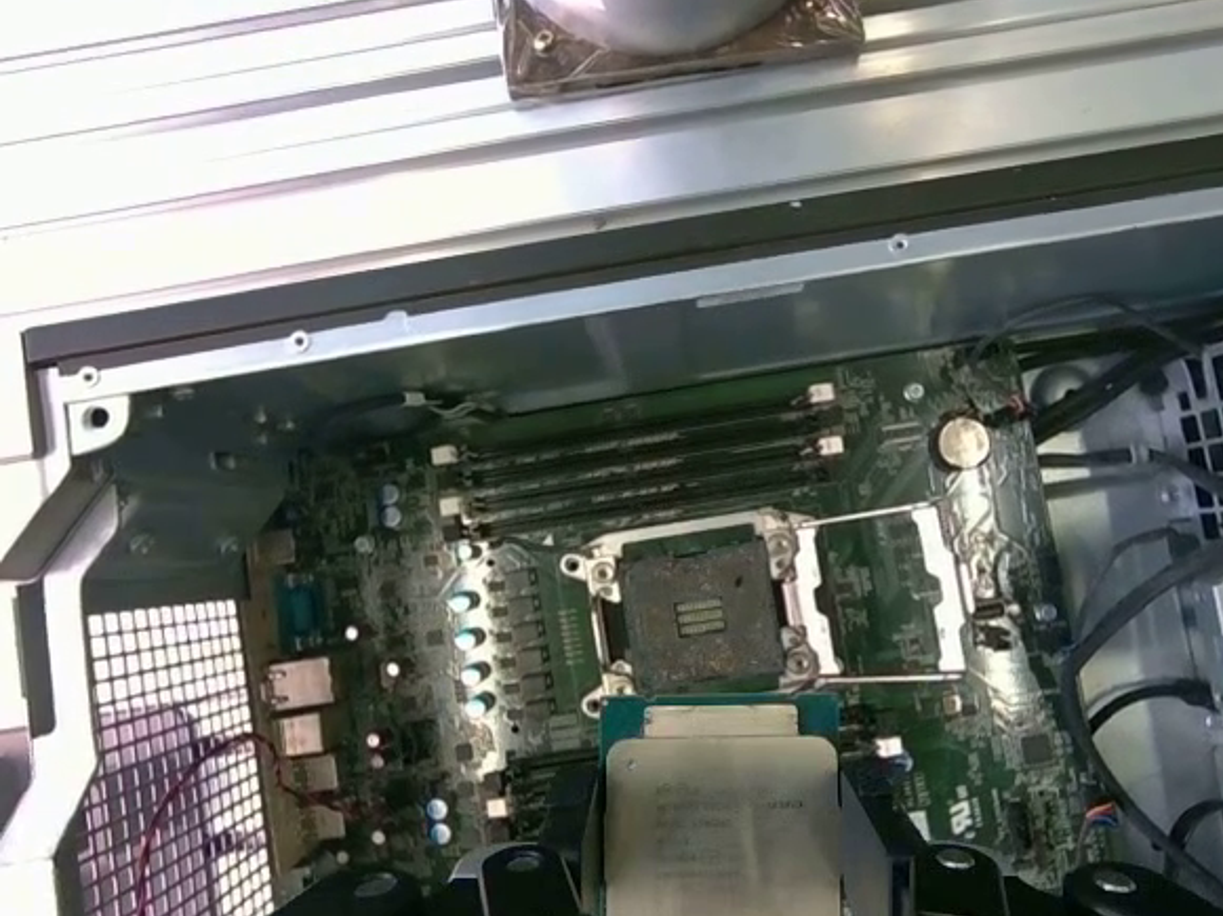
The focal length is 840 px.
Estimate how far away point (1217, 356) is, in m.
0.308
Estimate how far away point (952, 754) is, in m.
0.324
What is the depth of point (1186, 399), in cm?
33.0
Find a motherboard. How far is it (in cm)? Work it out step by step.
Location: (830, 527)
Opposite edges: (270, 701), (1061, 610)
Apparent size = sqrt((1061 - 270)**2 + (701 - 610)**2) = 796 px
Physical size ~ 30.0 cm
Depth = focal length * physical size / apparent size = 840 * 30.0 / 796 = 31.7 cm
